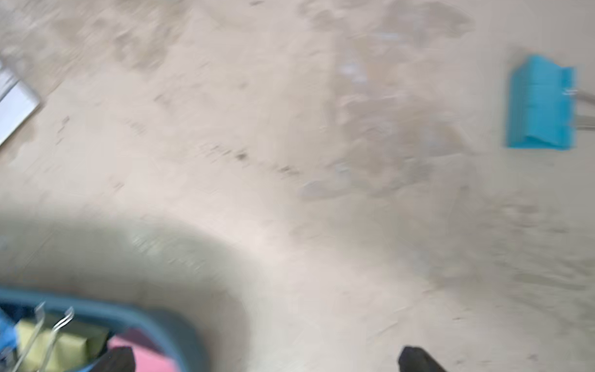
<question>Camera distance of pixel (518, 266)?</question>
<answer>Around 22.2 cm.</answer>
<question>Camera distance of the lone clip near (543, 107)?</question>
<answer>Around 21.6 cm.</answer>
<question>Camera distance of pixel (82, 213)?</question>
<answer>Around 23.9 cm.</answer>
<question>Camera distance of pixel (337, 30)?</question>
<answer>Around 25.6 cm.</answer>
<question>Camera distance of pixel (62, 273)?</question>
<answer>Around 23.2 cm.</answer>
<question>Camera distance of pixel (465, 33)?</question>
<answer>Around 25.1 cm.</answer>
